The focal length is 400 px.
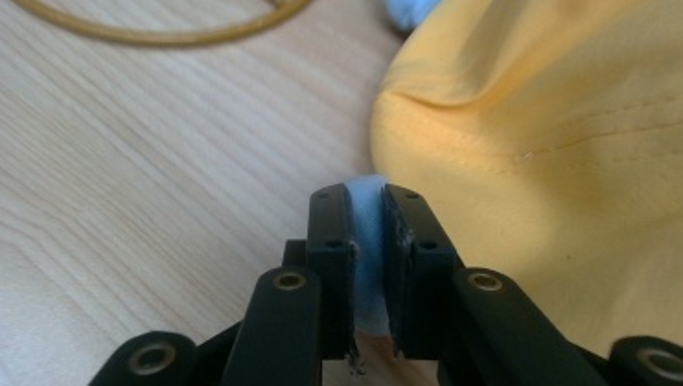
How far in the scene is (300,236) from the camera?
5.35 inches

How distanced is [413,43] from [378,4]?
0.04m

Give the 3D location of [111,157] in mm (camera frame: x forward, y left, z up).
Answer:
(132, 78, 12)

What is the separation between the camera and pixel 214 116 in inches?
5.81

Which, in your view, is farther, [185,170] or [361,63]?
[361,63]

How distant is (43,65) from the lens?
14.1cm

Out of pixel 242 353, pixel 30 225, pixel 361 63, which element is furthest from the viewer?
pixel 361 63

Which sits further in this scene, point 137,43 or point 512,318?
point 137,43

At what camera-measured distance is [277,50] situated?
6.60 inches

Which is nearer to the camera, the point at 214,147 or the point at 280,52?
the point at 214,147

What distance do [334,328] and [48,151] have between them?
0.12 metres

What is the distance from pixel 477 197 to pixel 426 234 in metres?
0.08

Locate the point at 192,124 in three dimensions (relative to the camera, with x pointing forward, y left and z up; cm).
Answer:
(14.4, 5.5, 2.5)

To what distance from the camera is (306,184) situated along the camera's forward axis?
0.14m

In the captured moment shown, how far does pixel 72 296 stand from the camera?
112 millimetres

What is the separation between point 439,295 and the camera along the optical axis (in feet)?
0.26

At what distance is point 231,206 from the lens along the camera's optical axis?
0.13 metres

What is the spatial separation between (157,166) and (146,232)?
0.95 inches

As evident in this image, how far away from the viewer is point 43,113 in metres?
0.13

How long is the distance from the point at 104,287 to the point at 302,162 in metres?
0.08

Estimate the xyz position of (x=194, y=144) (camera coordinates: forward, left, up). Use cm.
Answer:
(14.1, 5.3, 1.7)

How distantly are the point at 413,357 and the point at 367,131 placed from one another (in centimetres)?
9.8

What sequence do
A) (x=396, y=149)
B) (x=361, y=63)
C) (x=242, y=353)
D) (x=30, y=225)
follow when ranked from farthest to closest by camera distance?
(x=361, y=63) > (x=396, y=149) > (x=30, y=225) > (x=242, y=353)
